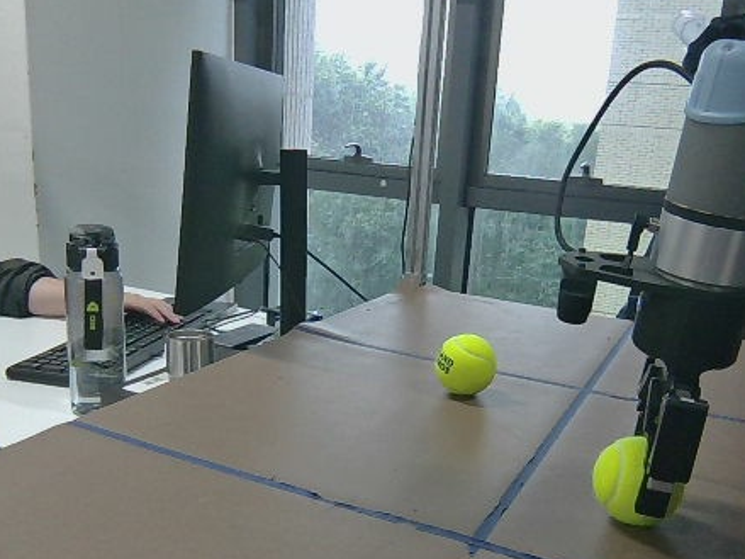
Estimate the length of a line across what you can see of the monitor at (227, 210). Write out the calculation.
Real span ≈ 31.6 cm
Endpoints: (222, 294), (238, 63)
Apparent span = √((238 − 222)² + (294 − 63)²) = 232 px
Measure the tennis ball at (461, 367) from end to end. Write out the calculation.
Real span ≈ 6.7 cm
Endpoints: (444, 385), (487, 342)
Apparent span = √((487 − 444)² + (385 − 342)²) = 61 px
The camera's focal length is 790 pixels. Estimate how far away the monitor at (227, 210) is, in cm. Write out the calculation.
Distance from the camera = focal length × real span ÷ apparent span = 790 × 31.6 ÷ 232 = 107.6 cm
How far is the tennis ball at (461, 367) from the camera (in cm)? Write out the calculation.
Distance from the camera = focal length × real span ÷ apparent span = 790 × 6.7 ÷ 61 = 86.8 cm
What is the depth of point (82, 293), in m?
0.96
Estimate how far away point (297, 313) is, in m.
1.26
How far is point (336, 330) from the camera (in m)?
1.11
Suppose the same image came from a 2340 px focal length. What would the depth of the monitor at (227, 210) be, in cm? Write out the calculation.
Distance from the camera = focal length × real span ÷ apparent span = 2340 × 31.6 ÷ 232 = 318.7 cm
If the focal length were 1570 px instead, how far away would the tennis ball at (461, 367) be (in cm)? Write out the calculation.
Distance from the camera = focal length × real span ÷ apparent span = 1570 × 6.7 ÷ 61 = 172.4 cm
